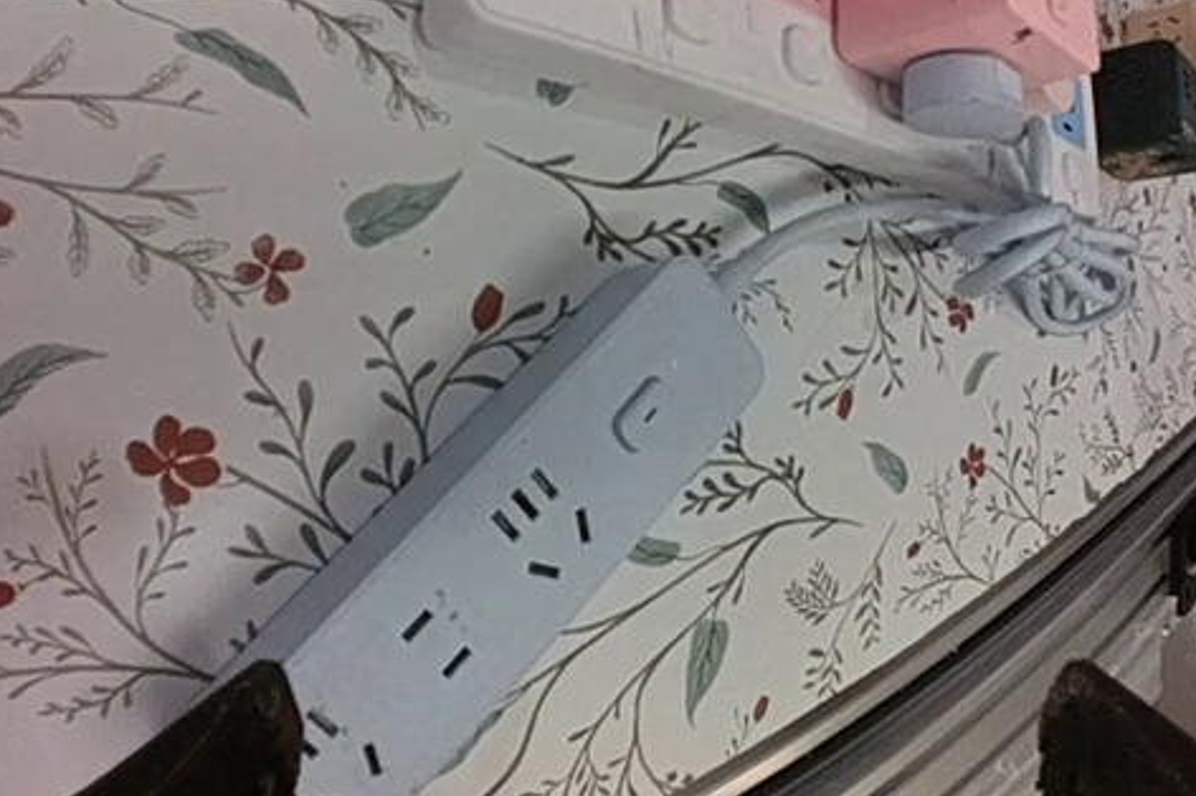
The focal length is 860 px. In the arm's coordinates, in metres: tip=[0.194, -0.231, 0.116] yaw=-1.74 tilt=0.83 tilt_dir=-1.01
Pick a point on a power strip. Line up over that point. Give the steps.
Power strip: at (419, 624)
Going straight down, the gripper lands at: (398, 574)
Offset right in the image: about 0.004 m
Offset up in the image: about -0.011 m
Image right, in the arm's axes = (cos(yaw), sin(yaw)) = (cos(-1.74), sin(-1.74)) = (-0.168, -0.986)
Image up, in the arm's axes = (-sin(yaw), cos(yaw)) = (0.986, -0.168)
Move = offset right * image right + offset up * image up = 0.004 * (-0.168, -0.986) + (-0.011) * (0.986, -0.168) = (-0.012, -0.002) m
Goal = tip + move = (0.194, -0.231) + (-0.012, -0.002) = (0.182, -0.233) m
Distance to move = sqrt((-0.012)^2 + (-0.002)^2) = 0.012 m
Lined up before moving (within 0.02 m)? 0.012 < 0.02, so yes
